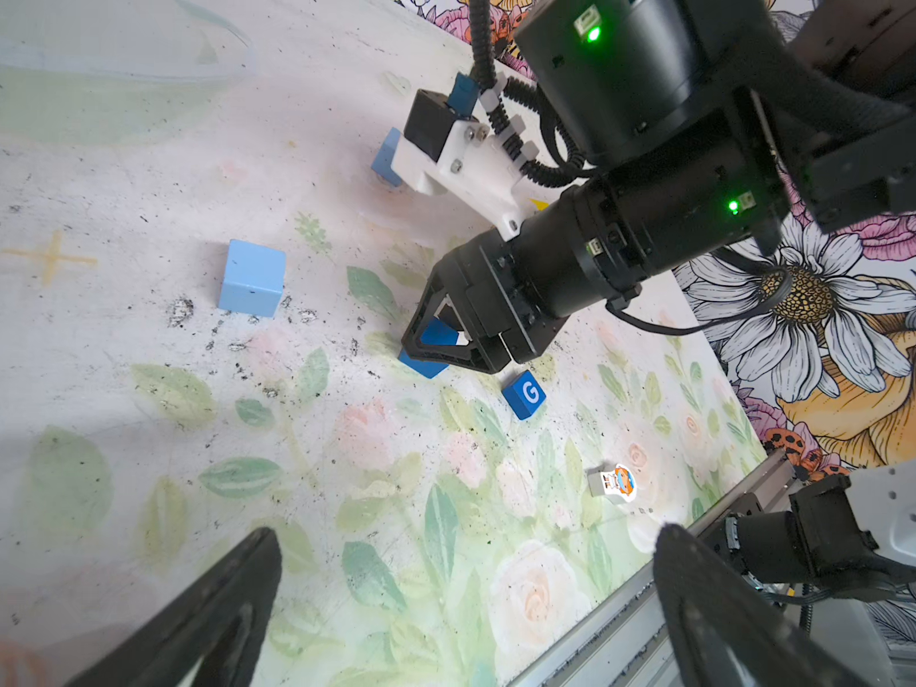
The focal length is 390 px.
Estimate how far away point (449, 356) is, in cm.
24.5
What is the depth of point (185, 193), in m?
0.252
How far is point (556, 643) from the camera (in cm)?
26.9
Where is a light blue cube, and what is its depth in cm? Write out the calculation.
Pixel: (252, 287)
Opposite edges: (247, 313), (260, 246)
Apparent size = sqrt((260 - 247)**2 + (313 - 246)**2) = 68 px
Real size ~ 3.9 cm
Depth = focal length * real size / apparent size = 390 * 3.9 / 68 = 22.4 cm
